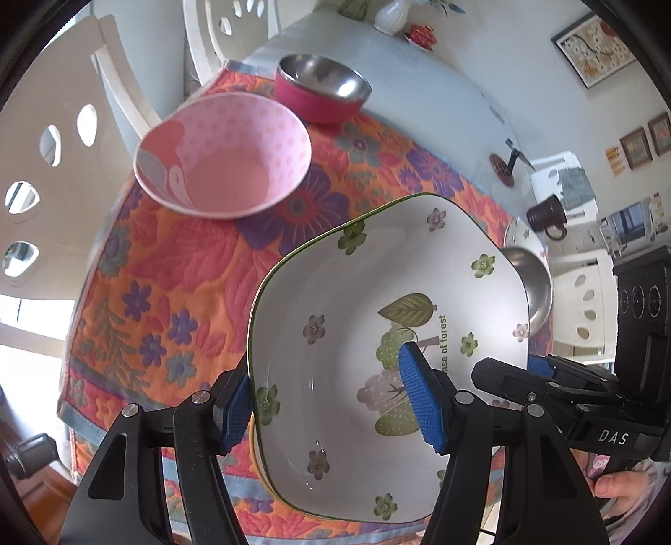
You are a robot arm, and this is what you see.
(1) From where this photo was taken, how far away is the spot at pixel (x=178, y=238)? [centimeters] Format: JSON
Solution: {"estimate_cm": 19.5}
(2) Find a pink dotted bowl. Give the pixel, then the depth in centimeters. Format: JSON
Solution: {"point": [222, 154], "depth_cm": 22.4}
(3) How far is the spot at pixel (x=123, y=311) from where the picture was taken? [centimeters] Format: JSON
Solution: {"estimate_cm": 16.3}
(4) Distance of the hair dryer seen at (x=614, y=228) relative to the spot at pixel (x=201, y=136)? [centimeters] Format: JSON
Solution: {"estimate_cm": null}
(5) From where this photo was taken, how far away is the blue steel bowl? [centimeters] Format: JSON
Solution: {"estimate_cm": null}
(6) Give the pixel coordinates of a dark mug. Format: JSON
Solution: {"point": [546, 215]}
